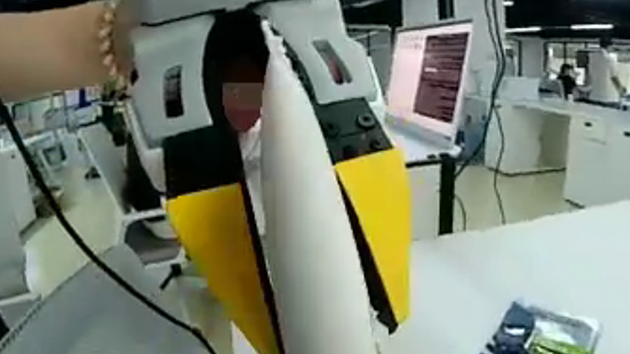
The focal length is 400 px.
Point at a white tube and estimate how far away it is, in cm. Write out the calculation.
Location: (323, 304)
Endpoints: (276, 302), (362, 281)
Apparent span = √((362 - 276)² + (302 - 281)²) = 89 px
Real span ≈ 1.9 cm
Depth = focal length · real span / apparent span = 400 · 1.9 / 89 = 8.5 cm
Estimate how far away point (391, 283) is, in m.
0.103
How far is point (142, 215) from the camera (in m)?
1.344
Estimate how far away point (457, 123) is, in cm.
66.9
